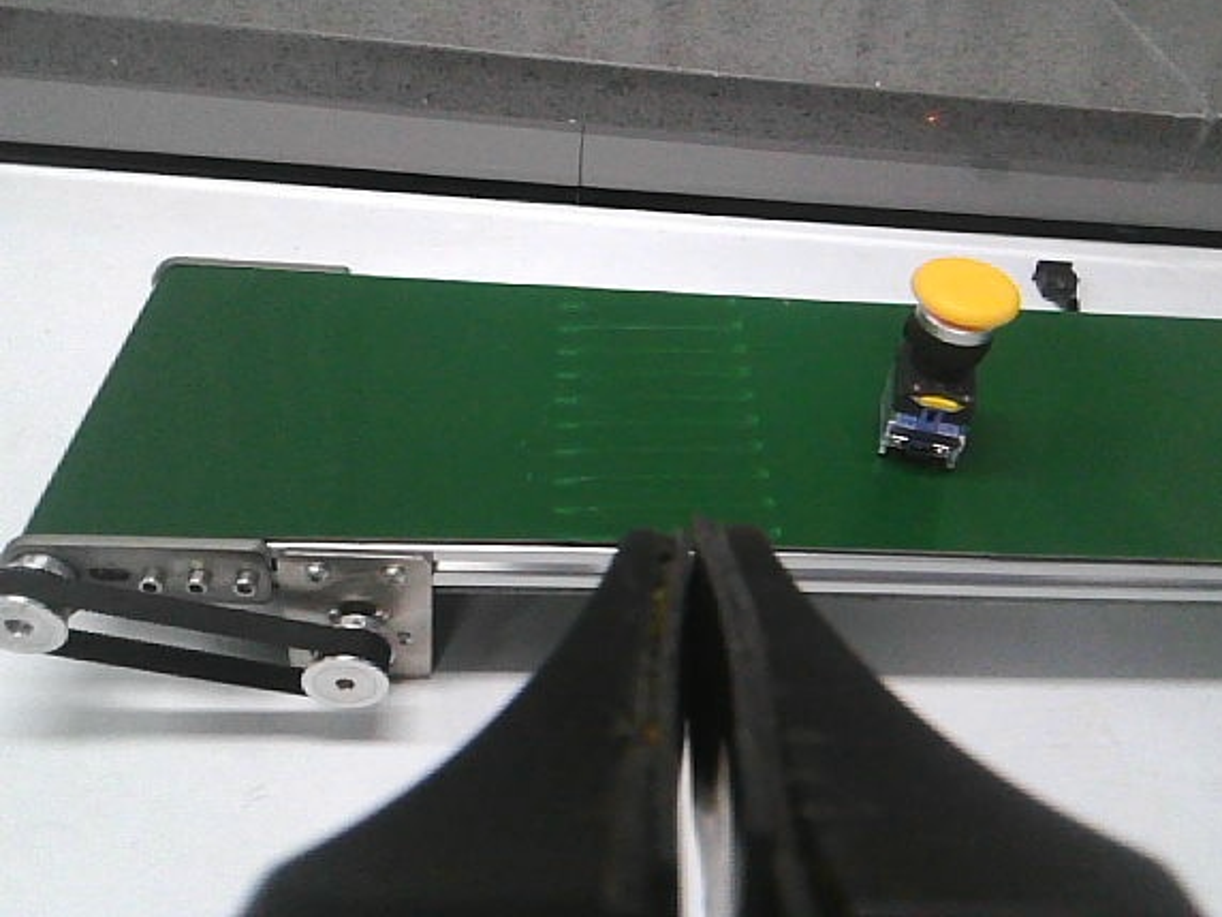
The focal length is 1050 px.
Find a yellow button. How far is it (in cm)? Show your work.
Position in the image: (970, 296)
Opposite edges: (912, 280), (1020, 307)
Apparent size = sqrt((1020 - 912)^2 + (307 - 280)^2) = 111 px
Actual size: about 3.8 cm
Distance = focal length * actual size / apparent size = 1050 * 3.8 / 111 = 35.9 cm
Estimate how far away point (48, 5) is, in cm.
56.2
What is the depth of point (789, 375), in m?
0.436
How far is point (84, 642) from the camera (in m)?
0.334
